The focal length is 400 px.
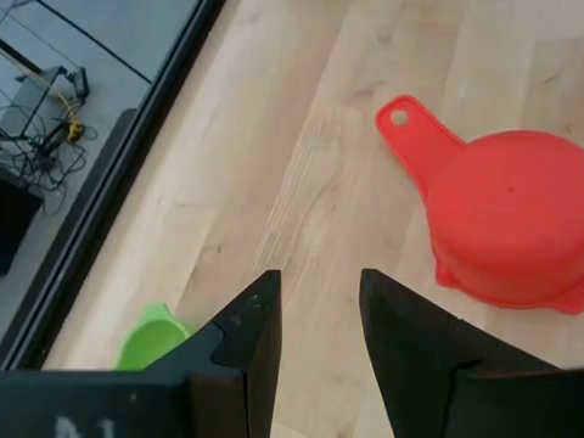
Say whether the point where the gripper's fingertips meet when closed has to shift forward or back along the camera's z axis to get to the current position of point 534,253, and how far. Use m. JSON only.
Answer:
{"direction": "forward", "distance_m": 0.040}

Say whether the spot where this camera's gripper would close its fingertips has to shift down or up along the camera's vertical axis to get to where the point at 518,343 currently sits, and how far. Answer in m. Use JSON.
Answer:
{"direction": "down", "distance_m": 0.035}

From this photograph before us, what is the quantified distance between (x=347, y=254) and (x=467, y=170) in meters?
0.084

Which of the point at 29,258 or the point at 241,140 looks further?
the point at 29,258

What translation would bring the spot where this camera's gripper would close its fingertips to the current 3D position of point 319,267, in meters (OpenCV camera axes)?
(0.008, 0.008, 0.125)

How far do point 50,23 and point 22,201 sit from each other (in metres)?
2.098

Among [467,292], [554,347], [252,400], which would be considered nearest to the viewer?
[252,400]

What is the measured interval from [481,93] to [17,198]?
2.355 metres

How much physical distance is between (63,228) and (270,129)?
1938 millimetres

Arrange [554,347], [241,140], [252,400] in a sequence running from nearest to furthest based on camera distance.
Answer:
[252,400] < [554,347] < [241,140]

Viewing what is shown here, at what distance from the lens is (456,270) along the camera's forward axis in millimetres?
179

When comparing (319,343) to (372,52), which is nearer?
(319,343)

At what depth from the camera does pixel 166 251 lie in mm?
300

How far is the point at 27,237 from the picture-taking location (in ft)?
6.671

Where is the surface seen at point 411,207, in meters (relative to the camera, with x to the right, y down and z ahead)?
(0.068, -0.007, 0.224)

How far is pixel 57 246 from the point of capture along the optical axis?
1860mm

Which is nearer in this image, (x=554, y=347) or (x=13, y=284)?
(x=554, y=347)

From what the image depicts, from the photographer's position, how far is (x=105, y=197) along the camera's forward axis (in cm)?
34.1

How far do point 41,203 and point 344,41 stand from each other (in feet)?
7.459

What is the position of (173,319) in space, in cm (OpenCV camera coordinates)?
(-6.9, 5.8, 22.7)

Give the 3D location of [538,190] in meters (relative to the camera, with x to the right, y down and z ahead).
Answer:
(0.096, -0.011, 0.154)

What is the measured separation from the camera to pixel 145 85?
2.128m

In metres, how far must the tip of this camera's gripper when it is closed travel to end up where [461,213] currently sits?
0.086

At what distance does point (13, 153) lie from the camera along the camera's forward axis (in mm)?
2315

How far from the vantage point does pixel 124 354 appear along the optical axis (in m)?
0.230

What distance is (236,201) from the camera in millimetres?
289

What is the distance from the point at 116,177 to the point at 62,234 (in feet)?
5.936
